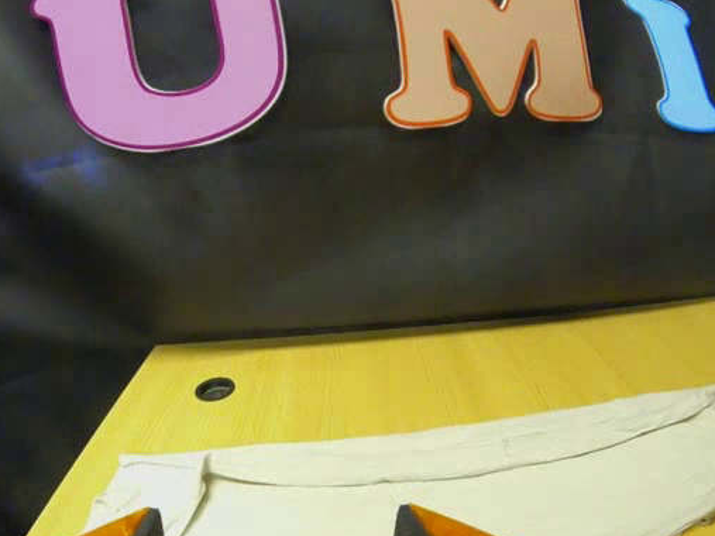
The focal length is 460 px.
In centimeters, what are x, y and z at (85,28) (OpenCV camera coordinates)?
(-16.9, -19.5, 22.6)

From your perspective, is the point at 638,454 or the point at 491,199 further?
the point at 491,199

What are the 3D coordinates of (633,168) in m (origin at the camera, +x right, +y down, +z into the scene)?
(0.246, -0.106, 0.336)

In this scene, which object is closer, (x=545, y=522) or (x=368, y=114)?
(x=545, y=522)

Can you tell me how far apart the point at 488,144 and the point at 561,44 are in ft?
0.37

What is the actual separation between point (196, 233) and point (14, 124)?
17.7 centimetres

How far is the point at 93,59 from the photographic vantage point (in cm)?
24.0

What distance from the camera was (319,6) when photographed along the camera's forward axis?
0.25 m

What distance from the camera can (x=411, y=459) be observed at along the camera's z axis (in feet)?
0.83

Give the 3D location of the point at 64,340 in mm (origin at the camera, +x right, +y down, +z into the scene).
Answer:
(-260, 68, 336)

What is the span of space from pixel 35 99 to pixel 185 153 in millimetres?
126

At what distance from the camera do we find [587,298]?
0.40m

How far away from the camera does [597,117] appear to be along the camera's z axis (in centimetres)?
30.9

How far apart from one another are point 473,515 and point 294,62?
330 millimetres

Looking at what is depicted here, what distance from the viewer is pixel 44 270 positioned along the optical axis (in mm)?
308

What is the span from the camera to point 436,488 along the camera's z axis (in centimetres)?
23.2

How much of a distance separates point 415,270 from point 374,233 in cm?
5.0

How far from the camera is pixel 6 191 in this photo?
27.1 cm

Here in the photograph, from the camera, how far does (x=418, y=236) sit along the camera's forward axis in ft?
1.14

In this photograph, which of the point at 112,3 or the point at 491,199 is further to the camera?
the point at 491,199

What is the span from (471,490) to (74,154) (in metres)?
0.37
